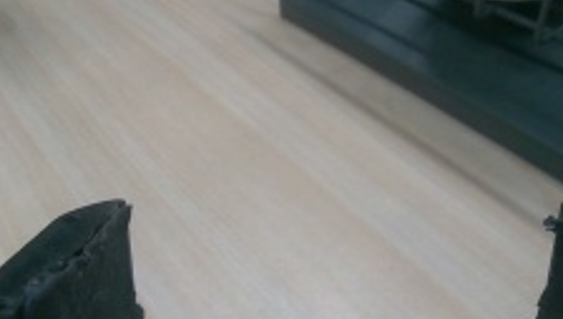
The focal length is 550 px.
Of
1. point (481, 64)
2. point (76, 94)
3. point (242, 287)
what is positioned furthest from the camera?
point (76, 94)

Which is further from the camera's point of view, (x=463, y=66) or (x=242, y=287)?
(x=463, y=66)

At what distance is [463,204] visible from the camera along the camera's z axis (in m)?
0.207

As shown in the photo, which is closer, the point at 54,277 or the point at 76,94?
the point at 54,277

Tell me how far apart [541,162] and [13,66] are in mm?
272

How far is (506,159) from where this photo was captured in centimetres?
22.3

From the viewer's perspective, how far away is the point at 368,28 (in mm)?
276

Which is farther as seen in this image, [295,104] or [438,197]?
[295,104]

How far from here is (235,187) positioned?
0.729ft

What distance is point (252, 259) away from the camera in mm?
195

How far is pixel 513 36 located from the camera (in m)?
0.243

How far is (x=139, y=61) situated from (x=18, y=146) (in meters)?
0.079

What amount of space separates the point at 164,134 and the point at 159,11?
120 millimetres

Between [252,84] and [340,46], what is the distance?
2.05 inches

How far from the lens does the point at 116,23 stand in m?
0.332

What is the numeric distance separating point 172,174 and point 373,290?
0.098 meters

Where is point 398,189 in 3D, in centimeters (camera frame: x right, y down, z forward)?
(4.6, 1.2, 21.5)

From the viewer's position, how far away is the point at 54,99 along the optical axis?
0.278 meters

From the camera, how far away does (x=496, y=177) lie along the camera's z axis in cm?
21.5

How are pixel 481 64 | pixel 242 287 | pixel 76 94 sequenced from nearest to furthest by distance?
pixel 242 287
pixel 481 64
pixel 76 94

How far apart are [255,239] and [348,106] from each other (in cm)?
8.7

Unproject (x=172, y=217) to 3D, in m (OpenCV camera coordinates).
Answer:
(-0.042, 0.023, 0.213)

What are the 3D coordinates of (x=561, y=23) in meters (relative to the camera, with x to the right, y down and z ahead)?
(0.124, -0.060, 0.242)
